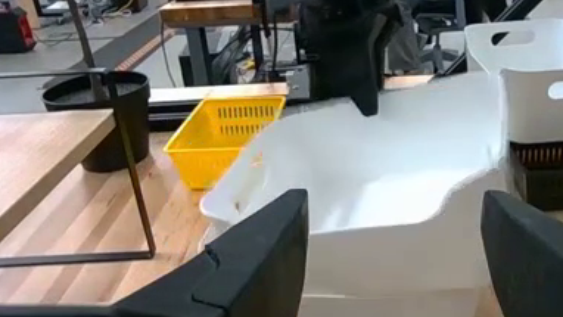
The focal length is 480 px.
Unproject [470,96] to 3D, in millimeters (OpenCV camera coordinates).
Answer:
(140, -46, 336)

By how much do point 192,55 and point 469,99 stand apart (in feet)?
5.304

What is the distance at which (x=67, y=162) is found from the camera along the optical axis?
34.3 centimetres

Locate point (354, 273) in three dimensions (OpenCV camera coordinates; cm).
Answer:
(4.7, 7.3, 30.5)

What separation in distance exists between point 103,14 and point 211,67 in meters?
3.317

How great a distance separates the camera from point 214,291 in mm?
65

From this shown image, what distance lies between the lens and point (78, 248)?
19.77 inches

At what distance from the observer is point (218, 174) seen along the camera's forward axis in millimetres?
548

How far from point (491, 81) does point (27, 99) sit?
149.17 inches

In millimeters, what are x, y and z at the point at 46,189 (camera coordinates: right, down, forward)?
(-143, 18, 322)

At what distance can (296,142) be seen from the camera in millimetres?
417

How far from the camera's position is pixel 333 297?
12.79 inches

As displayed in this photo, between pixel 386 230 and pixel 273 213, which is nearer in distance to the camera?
pixel 273 213

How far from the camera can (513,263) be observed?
0.280 feet

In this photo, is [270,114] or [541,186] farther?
[270,114]

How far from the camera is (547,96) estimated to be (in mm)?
432

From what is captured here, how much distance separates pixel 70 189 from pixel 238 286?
0.596 metres

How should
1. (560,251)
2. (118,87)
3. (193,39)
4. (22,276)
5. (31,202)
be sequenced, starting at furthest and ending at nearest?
(193,39)
(118,87)
(22,276)
(31,202)
(560,251)

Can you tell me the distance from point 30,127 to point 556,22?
1.925 ft

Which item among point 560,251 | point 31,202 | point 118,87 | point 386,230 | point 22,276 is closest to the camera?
point 560,251

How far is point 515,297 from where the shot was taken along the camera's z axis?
0.280ft

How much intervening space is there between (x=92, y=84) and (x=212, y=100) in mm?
145

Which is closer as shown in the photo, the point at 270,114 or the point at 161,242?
the point at 161,242
